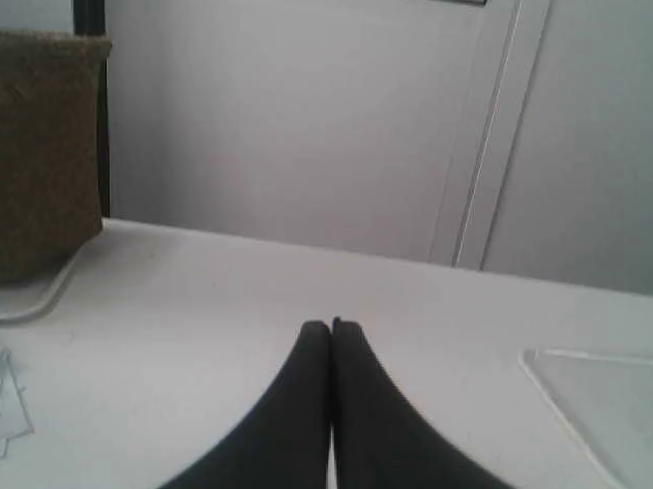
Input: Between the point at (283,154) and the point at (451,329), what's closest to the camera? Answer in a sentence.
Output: The point at (451,329) is the nearer one.
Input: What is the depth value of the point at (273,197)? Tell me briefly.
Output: Looks like 1059 mm.
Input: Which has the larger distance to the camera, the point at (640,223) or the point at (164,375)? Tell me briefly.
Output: The point at (640,223).
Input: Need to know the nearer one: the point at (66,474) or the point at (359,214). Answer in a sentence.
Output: The point at (66,474) is the nearer one.
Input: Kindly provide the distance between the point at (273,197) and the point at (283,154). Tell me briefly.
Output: Straight line: 97 mm.
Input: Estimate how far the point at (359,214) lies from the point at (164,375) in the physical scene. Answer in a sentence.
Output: My estimate is 671 mm.
